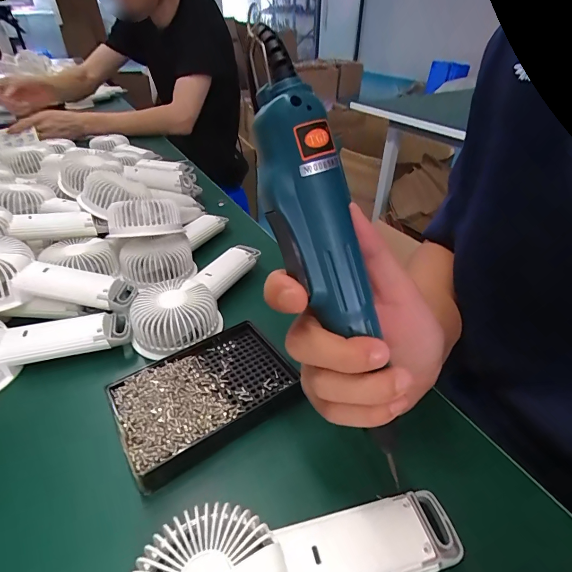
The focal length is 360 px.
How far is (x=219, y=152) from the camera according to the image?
1141 millimetres

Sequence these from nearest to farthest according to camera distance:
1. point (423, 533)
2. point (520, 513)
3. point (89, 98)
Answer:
point (423, 533) → point (520, 513) → point (89, 98)

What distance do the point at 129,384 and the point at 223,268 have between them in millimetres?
165

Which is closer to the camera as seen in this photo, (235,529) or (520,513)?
(235,529)

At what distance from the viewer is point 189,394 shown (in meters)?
0.288

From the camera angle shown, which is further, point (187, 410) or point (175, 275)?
point (175, 275)

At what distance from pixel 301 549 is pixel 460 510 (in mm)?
127

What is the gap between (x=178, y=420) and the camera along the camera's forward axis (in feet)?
0.867

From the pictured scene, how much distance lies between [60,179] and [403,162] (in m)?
1.180

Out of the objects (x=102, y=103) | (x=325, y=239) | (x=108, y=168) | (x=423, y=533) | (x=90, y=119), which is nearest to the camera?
(x=325, y=239)

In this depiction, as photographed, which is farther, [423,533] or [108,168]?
[108,168]

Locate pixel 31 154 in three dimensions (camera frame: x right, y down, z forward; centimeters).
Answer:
(-39.5, -20.4, 55.6)

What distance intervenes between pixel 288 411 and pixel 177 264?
0.720 ft

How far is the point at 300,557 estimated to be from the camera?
0.627ft

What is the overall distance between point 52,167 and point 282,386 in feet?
1.554

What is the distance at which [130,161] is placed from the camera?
66.7 centimetres

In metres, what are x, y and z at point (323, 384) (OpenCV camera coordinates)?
(0.020, 0.052, 0.189)

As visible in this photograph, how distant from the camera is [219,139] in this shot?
3.600 ft

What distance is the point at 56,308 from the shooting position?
0.361 meters

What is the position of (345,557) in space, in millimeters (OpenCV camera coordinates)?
(32, 147, 193)

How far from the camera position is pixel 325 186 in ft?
0.561

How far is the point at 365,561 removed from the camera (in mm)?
192

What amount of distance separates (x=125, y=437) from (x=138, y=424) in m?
0.011
